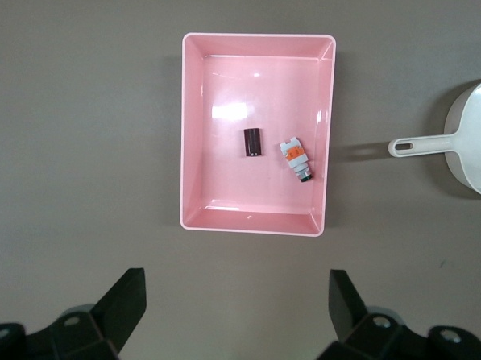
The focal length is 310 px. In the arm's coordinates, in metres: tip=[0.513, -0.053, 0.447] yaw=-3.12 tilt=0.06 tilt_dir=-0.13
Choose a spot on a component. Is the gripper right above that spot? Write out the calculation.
Component: pixel (292, 151)
Where the gripper would land: (265, 183)
Offset right in the picture ≈ 0.052 m
Offset up in the picture ≈ 0.064 m
Picture right, in the arm's axes = (cos(yaw), sin(yaw)) = (cos(-3.12), sin(-3.12)) = (-1.000, -0.022)
Picture up, in the arm's axes = (-sin(yaw), cos(yaw)) = (0.022, -1.000)
Move = offset right * picture right + offset up * picture up = 0.052 * (-1.000, -0.022) + 0.064 * (0.022, -1.000) = (-0.051, -0.065) m
Goal = tip + move = (0.513, -0.053) + (-0.051, -0.065) = (0.462, -0.118) m
Distance to move = sqrt((-0.051)^2 + (-0.065)^2) = 0.083 m
Lined up (within 0.02 m)? 0.083 >= 0.02, so no
